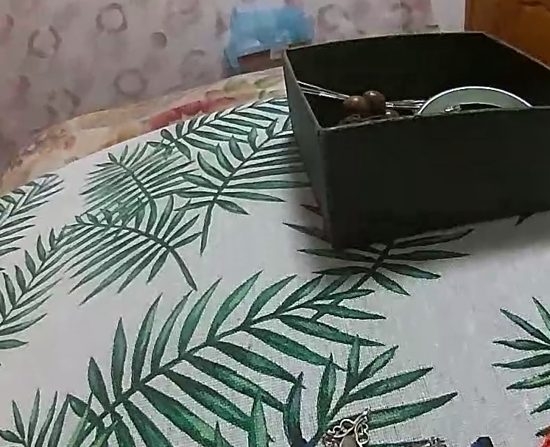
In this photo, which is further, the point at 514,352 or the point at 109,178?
the point at 109,178

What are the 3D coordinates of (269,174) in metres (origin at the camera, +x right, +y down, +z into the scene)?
(-0.004, -0.027, 0.255)

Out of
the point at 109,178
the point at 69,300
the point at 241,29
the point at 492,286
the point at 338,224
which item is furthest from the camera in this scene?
the point at 241,29

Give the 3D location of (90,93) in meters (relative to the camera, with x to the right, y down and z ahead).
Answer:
(-0.875, -0.633, 1.933)

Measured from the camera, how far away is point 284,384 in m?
0.143

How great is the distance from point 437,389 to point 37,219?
0.280m

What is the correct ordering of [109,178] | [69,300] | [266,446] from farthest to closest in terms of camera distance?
[109,178] → [69,300] → [266,446]

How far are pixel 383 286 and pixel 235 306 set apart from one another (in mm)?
59

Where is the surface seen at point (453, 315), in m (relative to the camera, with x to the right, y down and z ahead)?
(0.064, 0.032, 0.151)

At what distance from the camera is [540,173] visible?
175 millimetres

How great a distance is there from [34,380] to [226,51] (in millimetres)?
1996

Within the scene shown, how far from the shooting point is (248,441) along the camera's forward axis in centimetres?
12.9

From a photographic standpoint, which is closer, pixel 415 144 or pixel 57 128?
pixel 415 144

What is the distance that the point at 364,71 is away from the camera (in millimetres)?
268

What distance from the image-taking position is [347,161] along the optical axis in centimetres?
16.4

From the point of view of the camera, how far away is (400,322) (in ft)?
0.504

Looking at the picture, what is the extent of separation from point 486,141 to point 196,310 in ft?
0.438

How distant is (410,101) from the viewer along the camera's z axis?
0.897ft

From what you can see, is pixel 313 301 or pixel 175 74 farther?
pixel 175 74

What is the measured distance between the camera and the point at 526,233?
17.9cm

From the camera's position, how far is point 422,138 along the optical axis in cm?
16.1

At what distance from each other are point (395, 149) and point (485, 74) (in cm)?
14.6

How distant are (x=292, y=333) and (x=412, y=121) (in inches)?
3.46
